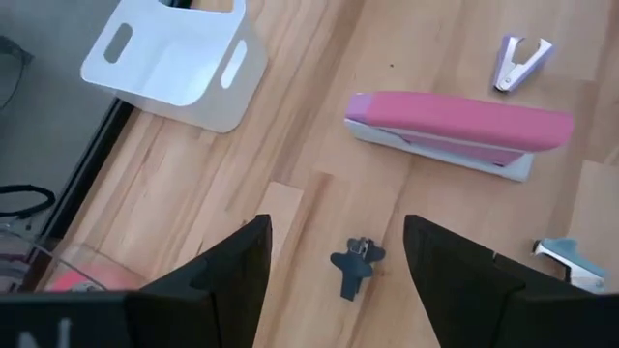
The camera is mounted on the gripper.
how far apart the point at [301, 38] and the point at [300, 265]
[inches] Answer: 11.0 inches
By how much does the camera's distance to the point at [167, 42] exceed its distance to the point at [300, 265], in inches? Answer: 5.6 inches
Tell me the distance between the point at [337, 110] and the point at [167, 42]. [inches] Answer: 11.2 inches
In terms of distance to the camera, which is greater: the point at [438, 332] or the point at [337, 110]? Answer: The point at [337, 110]
What distance separates the point at [301, 38] from the camera, in inches? Answer: 15.8 inches
What is the Euclidean distance between the point at [438, 332] and the point at [561, 99], in inches? Answer: 12.1 inches
Can you tell how far the point at [561, 99] is from the camera, in inches? Answer: 11.4 inches
How far away from the viewer does the point at [583, 155] sit, in inches? Answer: 10.7 inches
